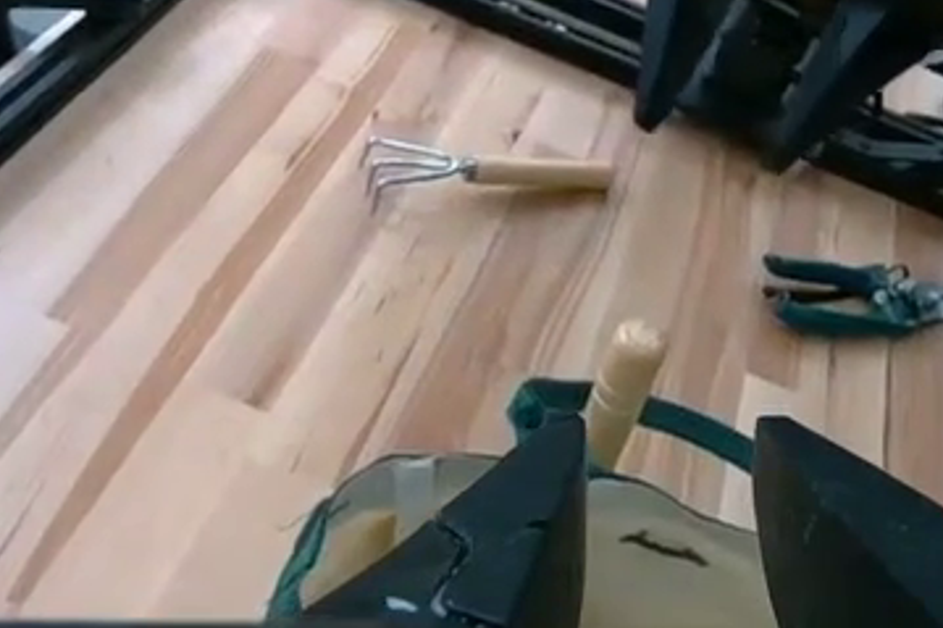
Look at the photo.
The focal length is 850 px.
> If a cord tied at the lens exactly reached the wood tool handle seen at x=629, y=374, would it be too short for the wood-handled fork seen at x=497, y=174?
yes
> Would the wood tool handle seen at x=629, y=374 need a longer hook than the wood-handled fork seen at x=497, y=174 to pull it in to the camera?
no
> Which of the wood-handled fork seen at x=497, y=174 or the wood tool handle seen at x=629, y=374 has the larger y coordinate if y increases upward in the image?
the wood-handled fork
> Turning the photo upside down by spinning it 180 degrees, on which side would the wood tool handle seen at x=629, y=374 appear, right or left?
left
